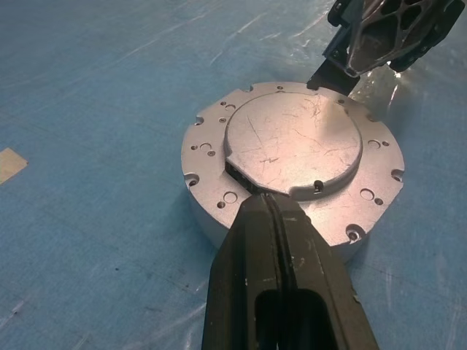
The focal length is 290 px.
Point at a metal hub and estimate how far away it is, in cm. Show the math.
Location: (310, 146)
Opposite edges: (182, 156), (401, 180)
Span in the image = √((401 − 182)² + (180 − 156)²) = 220 px
Actual span ≈ 9.4 cm
Depth = focal length × actual span ÷ span in the image = 290 × 9.4 ÷ 220 = 12.4 cm
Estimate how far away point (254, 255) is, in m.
0.064
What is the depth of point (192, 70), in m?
0.240
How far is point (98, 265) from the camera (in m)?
0.129
